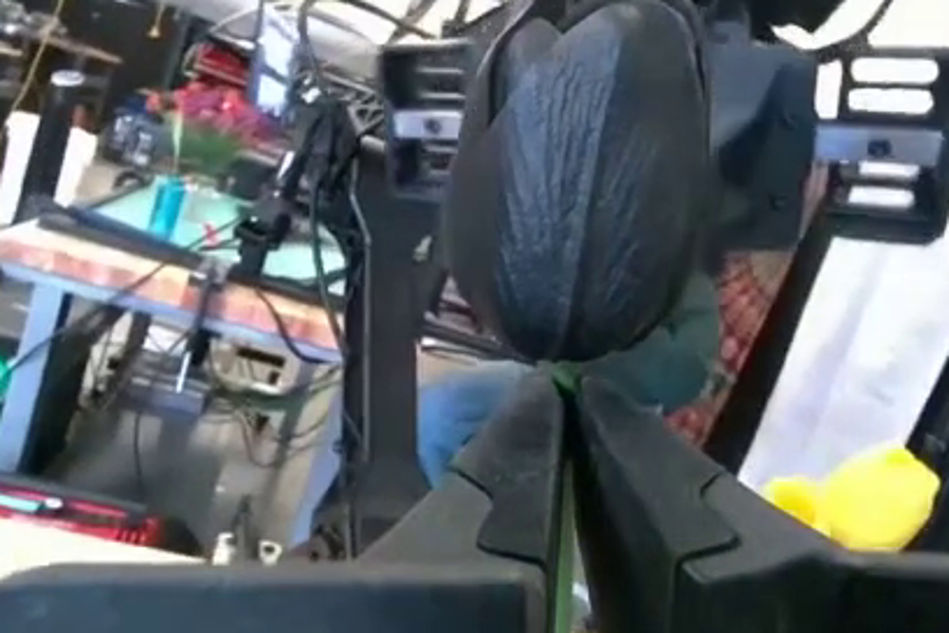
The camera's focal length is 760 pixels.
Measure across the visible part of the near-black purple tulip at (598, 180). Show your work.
Real size ~ 3.5 cm
Endpoints: (452, 180), (715, 180)
Size in the image = 715 - 452 = 263 px
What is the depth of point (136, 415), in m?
2.209
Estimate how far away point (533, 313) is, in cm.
9.2
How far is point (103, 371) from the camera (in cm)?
235.0
